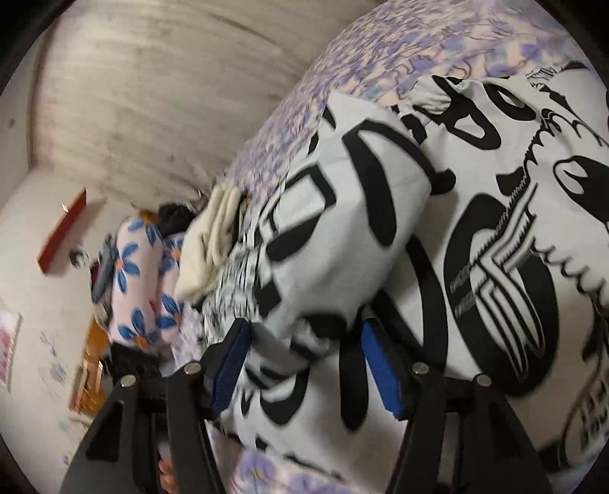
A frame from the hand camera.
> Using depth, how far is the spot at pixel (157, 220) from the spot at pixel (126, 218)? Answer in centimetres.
60.8 centimetres
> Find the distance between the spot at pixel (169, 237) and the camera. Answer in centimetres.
106.8 centimetres
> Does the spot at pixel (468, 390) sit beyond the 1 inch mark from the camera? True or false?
true
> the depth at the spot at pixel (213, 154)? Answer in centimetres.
126.5 centimetres
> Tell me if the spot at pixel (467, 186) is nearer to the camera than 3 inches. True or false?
false
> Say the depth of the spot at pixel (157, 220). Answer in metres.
1.153 metres
